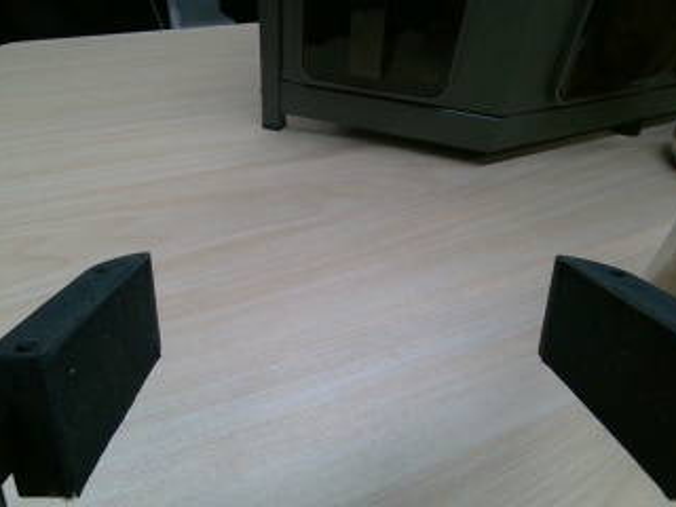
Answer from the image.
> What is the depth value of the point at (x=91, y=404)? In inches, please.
2.7 in.
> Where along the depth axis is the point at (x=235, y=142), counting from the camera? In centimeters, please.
28.3 cm.
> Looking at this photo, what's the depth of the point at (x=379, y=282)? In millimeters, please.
189 mm.
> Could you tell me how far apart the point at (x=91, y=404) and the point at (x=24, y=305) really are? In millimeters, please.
123 mm.
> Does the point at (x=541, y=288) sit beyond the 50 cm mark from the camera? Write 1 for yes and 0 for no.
0
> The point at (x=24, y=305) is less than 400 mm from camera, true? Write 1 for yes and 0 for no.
1
